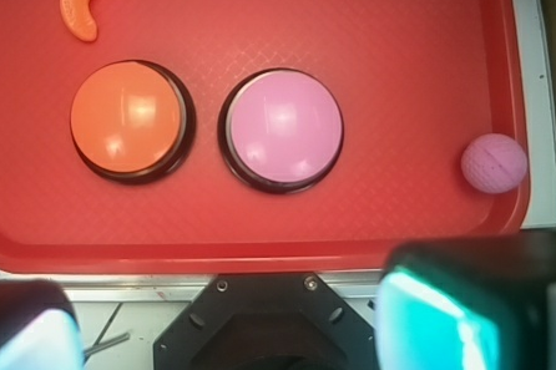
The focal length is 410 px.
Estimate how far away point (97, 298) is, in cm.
29.4
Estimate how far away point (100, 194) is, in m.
0.30
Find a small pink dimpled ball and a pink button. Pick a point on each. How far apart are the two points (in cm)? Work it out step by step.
Small pink dimpled ball: at (493, 162), depth ≈ 26.4 cm
Pink button: at (282, 127), depth ≈ 27.1 cm
Offset across the image ≈ 14.1 cm
Depth offset = 27.1 − 26.4 = 0.7 cm
Total distance = √(offset across the image² + depth offset²) = √(14.1² + 0.7²) = 14.1 cm
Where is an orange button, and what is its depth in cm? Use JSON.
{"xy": [130, 120], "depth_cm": 26.6}
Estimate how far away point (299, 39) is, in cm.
30.9
